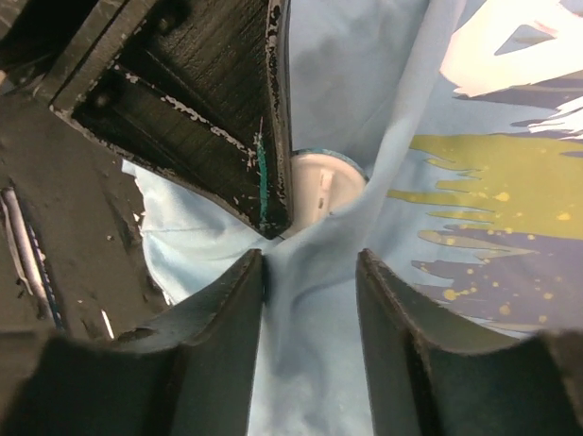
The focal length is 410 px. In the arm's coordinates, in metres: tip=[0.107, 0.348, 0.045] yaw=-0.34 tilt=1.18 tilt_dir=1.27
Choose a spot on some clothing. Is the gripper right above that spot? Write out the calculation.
Clothing: at (520, 204)
Going straight down, the gripper lands at: (310, 258)
Error right in the picture ~ 0.090 m
Error up in the picture ~ 0.028 m
Picture right, in the arm's axes = (cos(yaw), sin(yaw)) = (cos(-0.34), sin(-0.34)) = (0.943, -0.333)
Picture up, in the arm's axes = (-sin(yaw), cos(yaw)) = (0.333, 0.943)
Move = error right * picture right + error up * picture up = 0.090 * (0.943, -0.333) + 0.028 * (0.333, 0.943) = (0.094, -0.004) m
Target = tip + move = (0.107, 0.348) + (0.094, -0.004) = (0.201, 0.344) m
Length of the move = sqrt(0.094**2 + (-0.004)**2) = 0.094 m
Lined up (within 0.02 m)? 0.094 >= 0.02, so no
